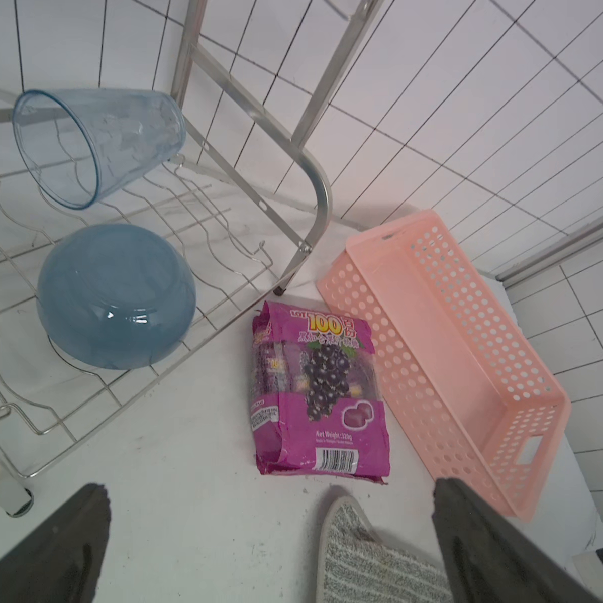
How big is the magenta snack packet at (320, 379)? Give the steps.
Real span ≈ 15.1 cm
Edge pixels: (318, 473), (323, 313)
Span in pixels = sqrt((323 - 318)^2 + (473 - 313)^2) = 160 px
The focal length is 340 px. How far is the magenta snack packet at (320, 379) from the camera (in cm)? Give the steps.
Depth = focal length * real span / span in pixels = 340 * 15.1 / 160 = 32.1 cm
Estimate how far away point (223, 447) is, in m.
0.318
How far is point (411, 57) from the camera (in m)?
0.397
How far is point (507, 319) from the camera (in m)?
0.522
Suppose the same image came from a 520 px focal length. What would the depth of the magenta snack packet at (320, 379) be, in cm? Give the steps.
Depth = focal length * real span / span in pixels = 520 * 15.1 / 160 = 49.1 cm
